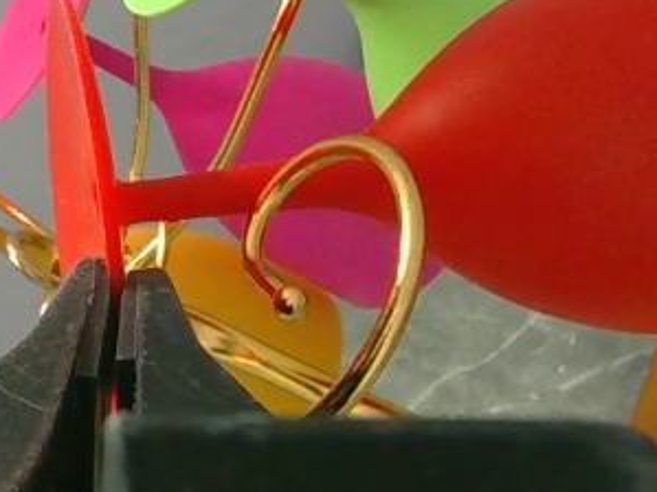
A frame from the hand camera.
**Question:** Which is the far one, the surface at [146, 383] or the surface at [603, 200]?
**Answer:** the surface at [603, 200]

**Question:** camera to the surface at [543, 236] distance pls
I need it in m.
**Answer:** 0.18 m

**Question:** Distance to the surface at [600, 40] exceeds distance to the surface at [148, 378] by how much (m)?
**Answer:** 0.08 m

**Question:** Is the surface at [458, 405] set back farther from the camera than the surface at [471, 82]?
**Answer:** yes

